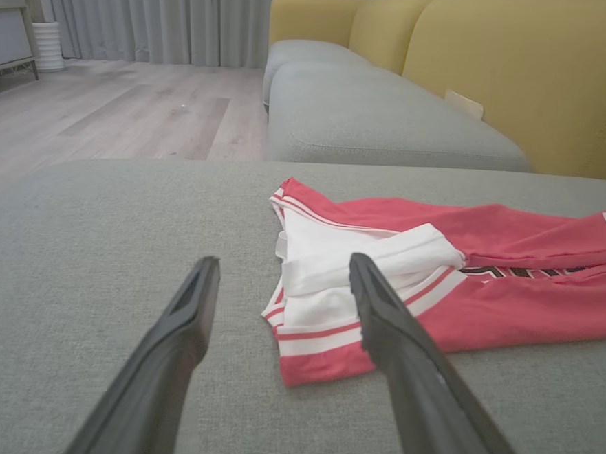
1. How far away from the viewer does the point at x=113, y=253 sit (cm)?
27.4 cm.
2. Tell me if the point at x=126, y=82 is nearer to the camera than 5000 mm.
Yes.
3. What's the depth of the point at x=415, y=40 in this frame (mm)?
1506 mm.
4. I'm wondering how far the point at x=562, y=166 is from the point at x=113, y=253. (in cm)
86.4 cm.
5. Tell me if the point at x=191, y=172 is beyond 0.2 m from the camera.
Yes.
